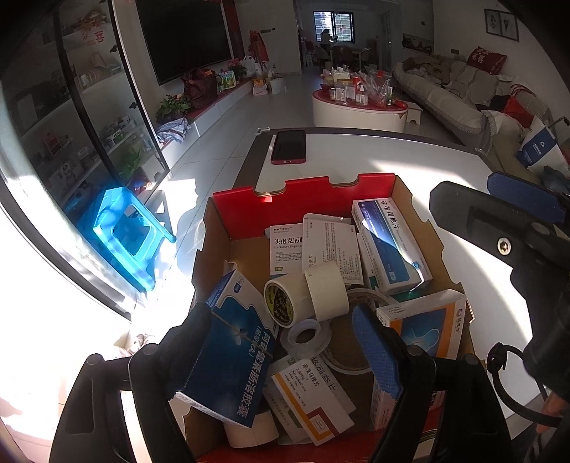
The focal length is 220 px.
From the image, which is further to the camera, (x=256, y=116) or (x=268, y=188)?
(x=256, y=116)

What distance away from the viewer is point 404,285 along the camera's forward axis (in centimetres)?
19.2

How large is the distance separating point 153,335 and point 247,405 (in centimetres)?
85.8

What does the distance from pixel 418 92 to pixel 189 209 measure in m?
2.89

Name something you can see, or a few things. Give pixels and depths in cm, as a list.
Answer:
- open cardboard box [303,203]: 26.5 cm
- beige tape roll [328,289]: 17.7 cm
- blue plastic stool [124,232]: 91.7 cm
- dark-printed tape roll [285,299]: 19.8 cm
- blue medicine box [232,356]: 14.9 cm
- red phone [288,146]: 39.9 cm

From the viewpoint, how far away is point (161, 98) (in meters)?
1.41

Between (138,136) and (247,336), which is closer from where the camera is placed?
(247,336)

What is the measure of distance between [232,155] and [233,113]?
1116mm

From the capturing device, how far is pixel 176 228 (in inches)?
43.43

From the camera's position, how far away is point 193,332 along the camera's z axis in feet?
0.27

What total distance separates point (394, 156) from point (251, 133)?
1.66m

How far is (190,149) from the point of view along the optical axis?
1679 mm

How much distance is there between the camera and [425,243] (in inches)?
8.03

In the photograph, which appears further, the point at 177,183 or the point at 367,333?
the point at 177,183

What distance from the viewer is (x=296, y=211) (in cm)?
27.4

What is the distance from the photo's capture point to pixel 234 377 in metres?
0.14

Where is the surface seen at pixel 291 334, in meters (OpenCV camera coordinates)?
(0.009, 0.084, 0.191)

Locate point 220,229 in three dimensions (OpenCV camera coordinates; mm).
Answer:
(-79, -19, 273)
